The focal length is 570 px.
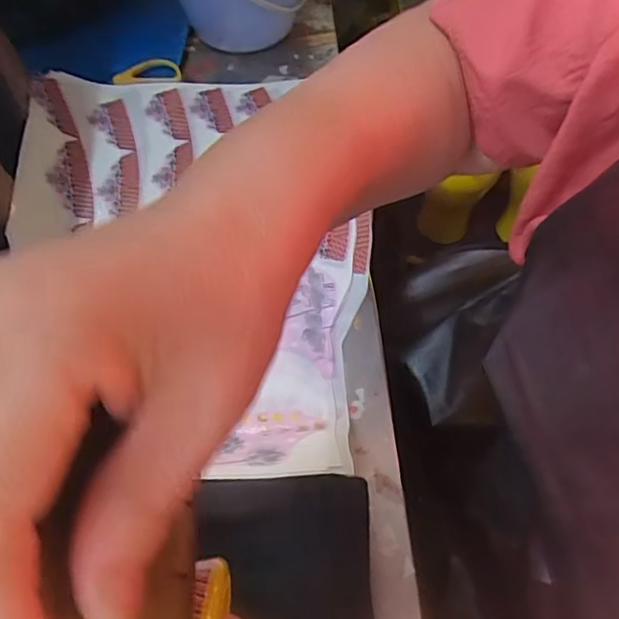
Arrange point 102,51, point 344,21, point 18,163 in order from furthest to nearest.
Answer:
point 344,21, point 102,51, point 18,163

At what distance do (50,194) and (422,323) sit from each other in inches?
12.96

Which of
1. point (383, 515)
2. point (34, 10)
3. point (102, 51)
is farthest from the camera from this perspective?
point (102, 51)

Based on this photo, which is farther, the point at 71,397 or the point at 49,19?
the point at 49,19

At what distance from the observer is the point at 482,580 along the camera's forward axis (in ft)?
1.184

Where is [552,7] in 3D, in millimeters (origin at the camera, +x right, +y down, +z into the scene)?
(101, -126, 227)

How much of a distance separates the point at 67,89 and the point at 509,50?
1.343 ft

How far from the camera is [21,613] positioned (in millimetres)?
122

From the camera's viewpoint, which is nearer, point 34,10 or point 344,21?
point 34,10

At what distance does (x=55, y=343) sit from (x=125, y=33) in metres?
0.640

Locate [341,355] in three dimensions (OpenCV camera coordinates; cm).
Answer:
(2.3, 3.2, 39.7)

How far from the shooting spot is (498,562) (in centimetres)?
34.8

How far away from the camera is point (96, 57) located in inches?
25.58

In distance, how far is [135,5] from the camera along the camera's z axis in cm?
62.7

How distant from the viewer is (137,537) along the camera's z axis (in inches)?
5.57

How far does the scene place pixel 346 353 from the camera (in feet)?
1.305

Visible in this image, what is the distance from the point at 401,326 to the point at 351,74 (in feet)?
0.955

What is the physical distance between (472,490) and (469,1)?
0.287 meters

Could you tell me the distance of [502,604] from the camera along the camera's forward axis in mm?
343

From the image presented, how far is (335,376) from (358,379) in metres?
0.016

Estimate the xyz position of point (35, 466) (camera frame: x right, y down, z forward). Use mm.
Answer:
(-56, 32, 120)

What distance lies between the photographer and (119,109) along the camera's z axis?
1.712 feet

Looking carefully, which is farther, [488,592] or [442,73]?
[488,592]
